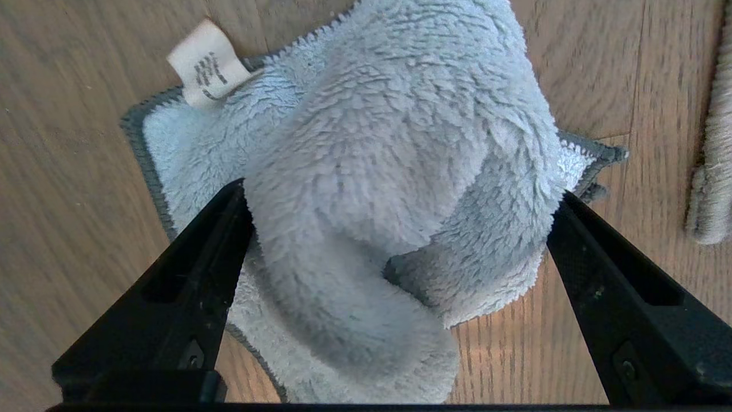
A string stretched from the white label @ (207,63) to the surface at (183,198) would measure 4.5 centimetres.
Along the camera's viewing axis, the surface at (667,84) is 12.8 centimetres out.
When the white label @ (207,63) and the surface at (553,273) are compared by distance to the camera, the closer is the white label @ (207,63).
The camera sees the surface at (243,391) at a depth of 17.8 centimetres.
